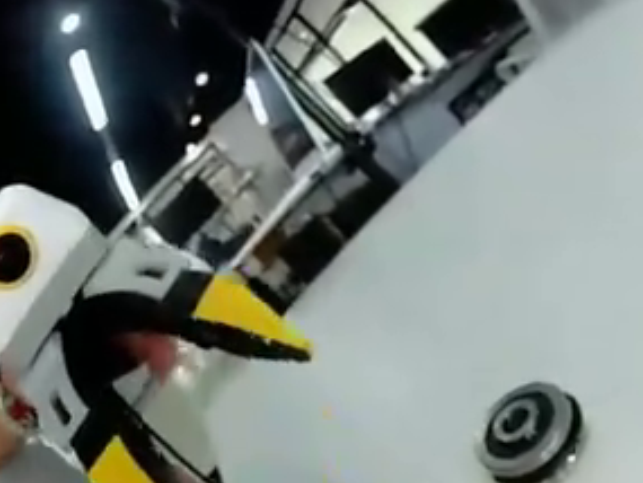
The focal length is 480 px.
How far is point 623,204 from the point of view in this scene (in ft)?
0.83

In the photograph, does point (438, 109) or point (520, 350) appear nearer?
point (520, 350)

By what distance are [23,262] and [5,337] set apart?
3.4cm

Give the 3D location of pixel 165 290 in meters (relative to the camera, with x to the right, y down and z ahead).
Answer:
(-0.064, 0.018, 0.186)

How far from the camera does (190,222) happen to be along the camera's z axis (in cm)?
399.6

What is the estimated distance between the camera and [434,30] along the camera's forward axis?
3.25 metres

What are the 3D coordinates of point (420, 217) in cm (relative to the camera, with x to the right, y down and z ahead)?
(11.6, -2.9, 55.3)

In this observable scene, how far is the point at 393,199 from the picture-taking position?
73.4cm

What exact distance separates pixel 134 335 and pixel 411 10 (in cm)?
398.9

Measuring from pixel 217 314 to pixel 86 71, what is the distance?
132.19 inches

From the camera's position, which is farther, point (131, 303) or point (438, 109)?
point (438, 109)

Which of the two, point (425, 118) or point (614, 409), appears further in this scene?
point (425, 118)

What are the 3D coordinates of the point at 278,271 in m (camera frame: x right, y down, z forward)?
(-0.383, 0.265, 4.240)

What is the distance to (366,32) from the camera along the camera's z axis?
412.5 cm

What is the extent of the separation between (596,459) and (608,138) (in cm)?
29.8

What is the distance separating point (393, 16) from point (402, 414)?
13.505 feet

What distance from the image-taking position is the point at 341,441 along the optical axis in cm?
28.8

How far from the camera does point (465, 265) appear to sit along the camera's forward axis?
35.6 centimetres

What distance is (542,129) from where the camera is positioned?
48.7cm

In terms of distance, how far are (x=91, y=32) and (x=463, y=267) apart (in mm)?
3413

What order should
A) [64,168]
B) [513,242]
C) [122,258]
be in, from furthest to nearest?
[64,168] → [513,242] → [122,258]

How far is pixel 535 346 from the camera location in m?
0.22

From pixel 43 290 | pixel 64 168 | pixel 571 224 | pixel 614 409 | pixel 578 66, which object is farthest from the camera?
pixel 64 168
